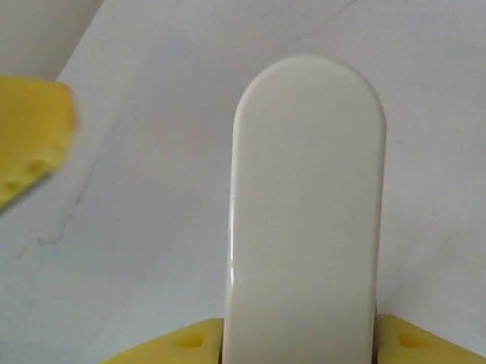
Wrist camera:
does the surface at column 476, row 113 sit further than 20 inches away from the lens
no
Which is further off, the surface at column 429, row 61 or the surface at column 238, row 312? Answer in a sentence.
Of the pair the surface at column 429, row 61 and the surface at column 238, row 312, the one farther out is the surface at column 429, row 61.
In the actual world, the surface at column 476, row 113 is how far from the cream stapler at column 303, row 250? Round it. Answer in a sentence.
The estimated distance from the cream stapler at column 303, row 250 to the surface at column 476, row 113 is 8 inches.
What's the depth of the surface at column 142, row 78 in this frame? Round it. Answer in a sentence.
The surface at column 142, row 78 lies at roughly 18 inches from the camera.
